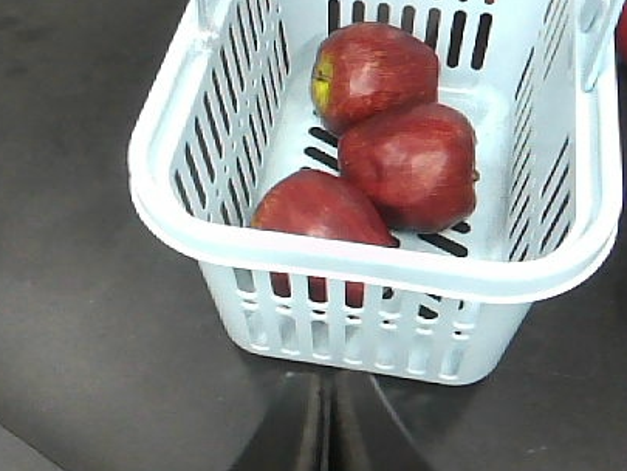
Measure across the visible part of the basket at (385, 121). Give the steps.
Actual size ≈ 19.5 cm
Opposite edges: (148, 98), (617, 145)
Size in pixels = √((617 − 148)² + (145 − 98)²) = 471 px
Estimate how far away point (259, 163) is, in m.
0.46
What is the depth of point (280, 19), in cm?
48.0
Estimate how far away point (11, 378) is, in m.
0.42
